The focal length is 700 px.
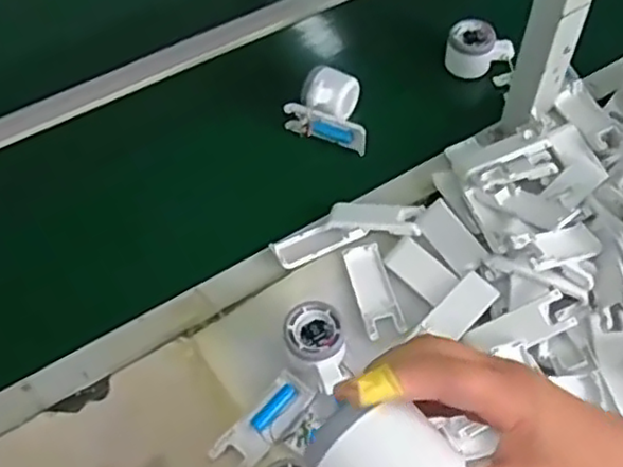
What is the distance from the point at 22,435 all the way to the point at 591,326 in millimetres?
540

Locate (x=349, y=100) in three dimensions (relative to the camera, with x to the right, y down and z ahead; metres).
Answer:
(0.044, -0.156, 0.821)

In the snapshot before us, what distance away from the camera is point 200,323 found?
0.706m

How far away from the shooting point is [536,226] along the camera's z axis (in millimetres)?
700

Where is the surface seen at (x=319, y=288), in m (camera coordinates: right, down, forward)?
(0.008, 0.056, 0.713)

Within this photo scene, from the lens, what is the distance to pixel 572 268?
67.2 cm

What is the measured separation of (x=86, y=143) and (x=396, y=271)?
337 mm

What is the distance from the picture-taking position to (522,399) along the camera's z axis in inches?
12.42

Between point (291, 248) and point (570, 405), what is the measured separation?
430mm

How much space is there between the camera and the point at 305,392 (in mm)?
652

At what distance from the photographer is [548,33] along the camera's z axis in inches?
27.66

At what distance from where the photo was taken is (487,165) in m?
0.742

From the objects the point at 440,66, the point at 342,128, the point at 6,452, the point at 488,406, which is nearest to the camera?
the point at 488,406

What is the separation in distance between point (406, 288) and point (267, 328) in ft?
0.482

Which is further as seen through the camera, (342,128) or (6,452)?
(342,128)

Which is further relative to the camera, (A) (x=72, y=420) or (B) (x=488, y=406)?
(A) (x=72, y=420)

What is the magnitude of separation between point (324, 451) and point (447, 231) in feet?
1.449

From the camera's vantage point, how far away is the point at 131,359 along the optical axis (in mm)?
693

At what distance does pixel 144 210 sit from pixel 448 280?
31.3 cm

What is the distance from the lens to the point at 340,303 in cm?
70.8

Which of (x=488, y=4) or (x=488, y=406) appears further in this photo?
(x=488, y=4)

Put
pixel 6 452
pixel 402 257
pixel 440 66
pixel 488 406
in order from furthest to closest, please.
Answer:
pixel 440 66
pixel 402 257
pixel 6 452
pixel 488 406

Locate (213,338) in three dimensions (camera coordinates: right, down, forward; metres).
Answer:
(-0.097, 0.104, 0.701)
